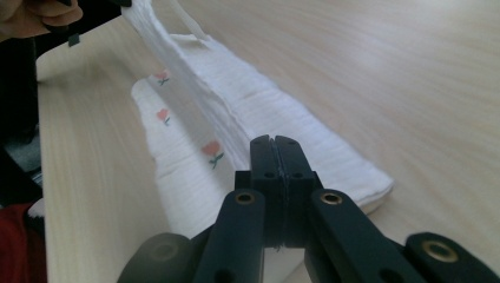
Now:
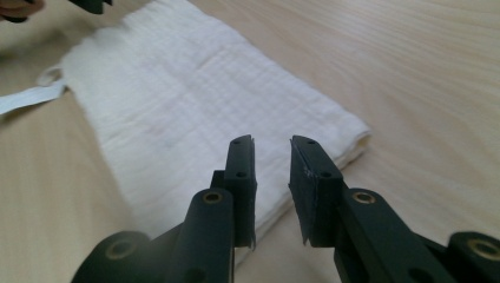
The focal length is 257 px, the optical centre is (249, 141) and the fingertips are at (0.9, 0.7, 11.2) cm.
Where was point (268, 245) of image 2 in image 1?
out of view
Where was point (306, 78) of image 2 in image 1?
[333, 127]
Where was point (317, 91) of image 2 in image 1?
[343, 140]
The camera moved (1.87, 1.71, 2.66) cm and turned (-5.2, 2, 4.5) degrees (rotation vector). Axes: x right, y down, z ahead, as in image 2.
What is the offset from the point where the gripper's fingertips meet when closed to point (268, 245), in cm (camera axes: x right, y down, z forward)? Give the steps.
Same point in image 1: out of view, so can't triangulate
Estimated depth ~ 13.2 cm
Right of the camera = (x - centre x) * depth / focal length = (268 - 249) * 13.2 / 257 = 1.0 cm
Down from the camera = (y - centre y) * depth / focal length = (245 - 141) * 13.2 / 257 = 5.3 cm
Offset = (right, down, depth) - fingertips = (1.0, 5.3, 13.2) - (0.9, 0.7, 11.2) = (0.1, 4.6, 2.0) cm
Would closing now pinch that exact spot? no
